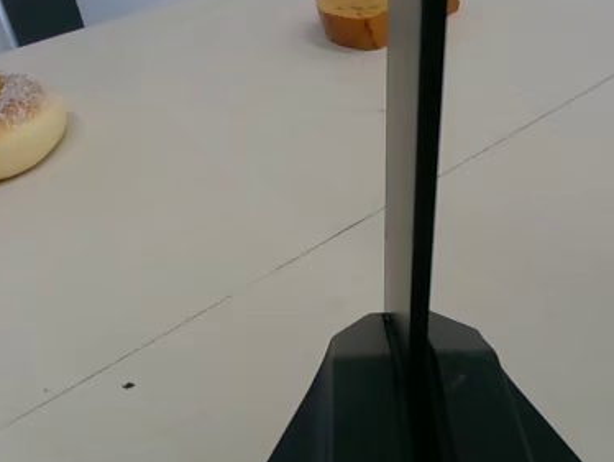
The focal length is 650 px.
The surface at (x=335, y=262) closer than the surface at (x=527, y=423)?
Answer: no
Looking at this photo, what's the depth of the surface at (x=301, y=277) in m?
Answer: 0.251 m
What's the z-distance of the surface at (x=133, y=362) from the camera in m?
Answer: 0.228 m
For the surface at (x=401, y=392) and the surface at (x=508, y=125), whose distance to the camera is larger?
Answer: the surface at (x=508, y=125)
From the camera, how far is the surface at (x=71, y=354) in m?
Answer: 0.237 m
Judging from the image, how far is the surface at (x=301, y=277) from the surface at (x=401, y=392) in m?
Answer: 0.180 m
